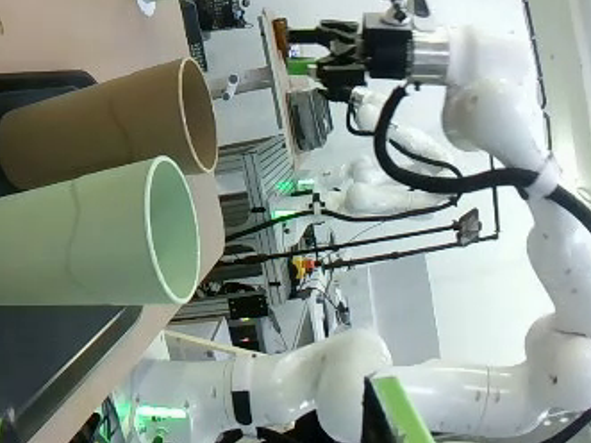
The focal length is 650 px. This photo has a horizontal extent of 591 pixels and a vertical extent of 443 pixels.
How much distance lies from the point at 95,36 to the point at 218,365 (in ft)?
1.752

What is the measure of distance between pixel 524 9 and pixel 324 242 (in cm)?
169.3

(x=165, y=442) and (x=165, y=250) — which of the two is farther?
(x=165, y=442)

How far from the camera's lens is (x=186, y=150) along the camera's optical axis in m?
0.425

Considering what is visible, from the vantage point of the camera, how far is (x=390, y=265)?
2.830 m

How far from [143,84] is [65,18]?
0.793 feet

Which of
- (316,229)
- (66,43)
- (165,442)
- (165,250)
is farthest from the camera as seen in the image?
(316,229)

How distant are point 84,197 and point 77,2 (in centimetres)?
37.7

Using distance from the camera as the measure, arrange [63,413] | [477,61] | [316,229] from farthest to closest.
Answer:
[316,229] > [477,61] > [63,413]

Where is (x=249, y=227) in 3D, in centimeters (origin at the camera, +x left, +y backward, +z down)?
(16.2, -228.7, 2.3)

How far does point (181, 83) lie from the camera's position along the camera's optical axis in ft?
1.377

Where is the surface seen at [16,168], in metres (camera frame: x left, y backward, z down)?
(0.208, -0.453, -0.038)

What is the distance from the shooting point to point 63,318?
1.719ft

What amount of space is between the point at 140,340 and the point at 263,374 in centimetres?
30.7

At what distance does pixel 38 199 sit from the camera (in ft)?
1.157

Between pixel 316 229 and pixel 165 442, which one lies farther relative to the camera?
pixel 316 229

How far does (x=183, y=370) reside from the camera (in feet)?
3.198

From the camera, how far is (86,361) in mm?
545

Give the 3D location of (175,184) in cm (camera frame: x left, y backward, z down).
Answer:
(7.4, -39.6, -2.2)

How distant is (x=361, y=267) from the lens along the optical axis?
287.5 centimetres

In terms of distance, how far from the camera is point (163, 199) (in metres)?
0.399

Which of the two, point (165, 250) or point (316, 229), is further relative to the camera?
point (316, 229)

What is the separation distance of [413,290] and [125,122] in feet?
8.234
